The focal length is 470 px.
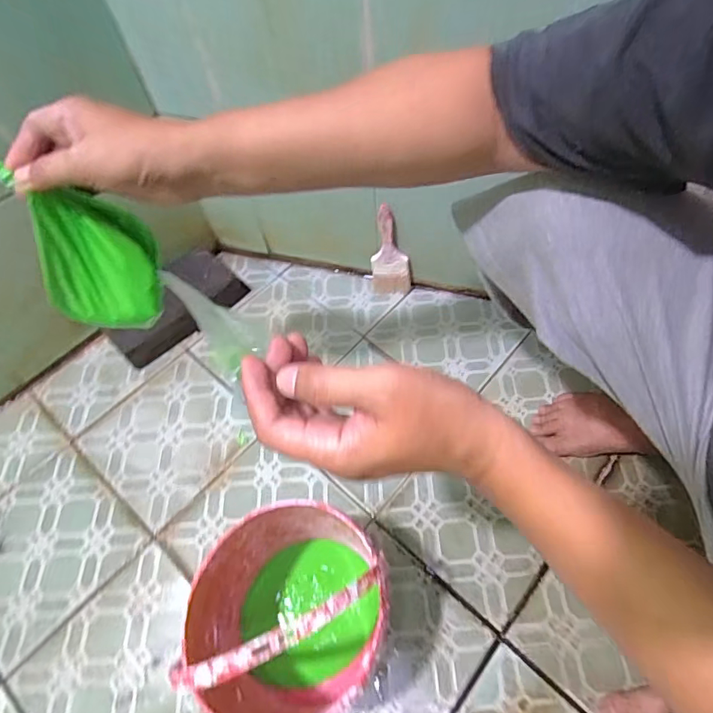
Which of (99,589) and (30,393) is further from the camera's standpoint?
(30,393)

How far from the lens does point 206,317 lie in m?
0.532

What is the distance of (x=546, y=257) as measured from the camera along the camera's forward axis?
375 millimetres

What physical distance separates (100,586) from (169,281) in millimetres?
406

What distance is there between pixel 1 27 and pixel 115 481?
55.2 cm

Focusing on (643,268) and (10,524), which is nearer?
(643,268)

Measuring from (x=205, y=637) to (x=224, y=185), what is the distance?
0.411 meters

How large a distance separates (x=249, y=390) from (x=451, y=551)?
0.457 metres

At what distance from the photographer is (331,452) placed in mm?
247

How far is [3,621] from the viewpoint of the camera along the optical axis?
2.038 ft

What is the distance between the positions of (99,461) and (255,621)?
1.108 feet

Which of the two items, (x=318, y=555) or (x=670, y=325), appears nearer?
(x=670, y=325)

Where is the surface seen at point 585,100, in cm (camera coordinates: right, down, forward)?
(13.8, -15.4, 27.0)

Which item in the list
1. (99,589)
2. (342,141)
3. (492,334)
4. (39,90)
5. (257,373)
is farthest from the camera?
(492,334)

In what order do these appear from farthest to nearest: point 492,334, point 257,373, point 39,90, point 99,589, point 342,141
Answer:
point 492,334 > point 99,589 > point 39,90 > point 342,141 > point 257,373

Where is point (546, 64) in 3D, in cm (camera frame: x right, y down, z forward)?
(12.2, -18.7, 28.9)

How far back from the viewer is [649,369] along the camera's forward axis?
38.1 cm

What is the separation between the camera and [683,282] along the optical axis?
0.352 m

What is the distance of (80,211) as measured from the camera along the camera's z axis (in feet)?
1.308

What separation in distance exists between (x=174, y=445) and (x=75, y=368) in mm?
230

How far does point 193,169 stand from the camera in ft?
1.164

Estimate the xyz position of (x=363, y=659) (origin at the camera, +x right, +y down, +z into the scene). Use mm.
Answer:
(12, 349, 561)

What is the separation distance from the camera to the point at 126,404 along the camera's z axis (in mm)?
760
